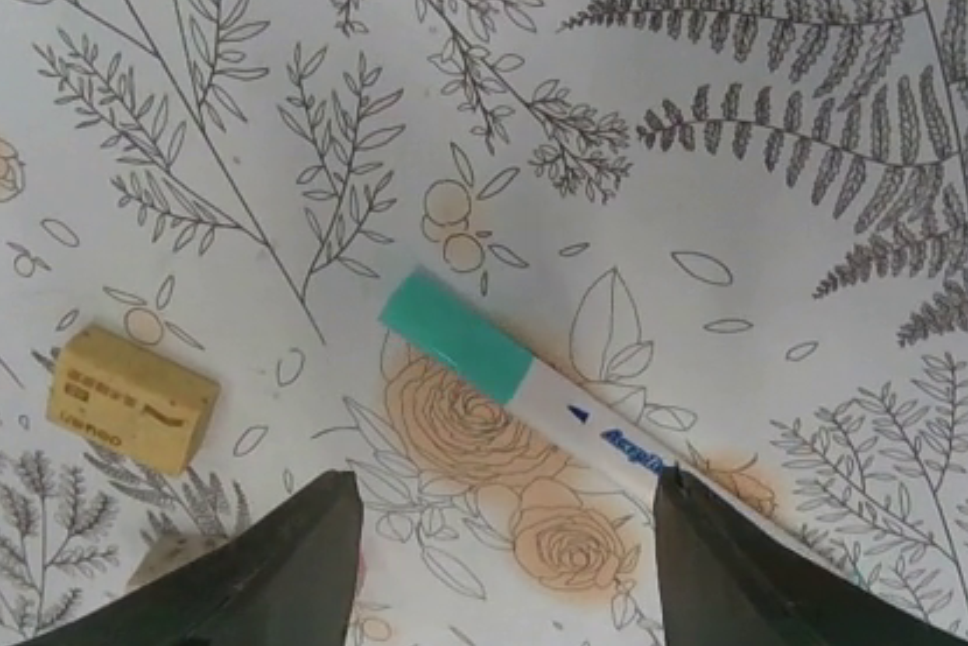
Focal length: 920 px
To be level with the tan block, the gripper must still advance 40 mm.
The lateral shift required before the jaws line up with the tan block is 82 mm left.
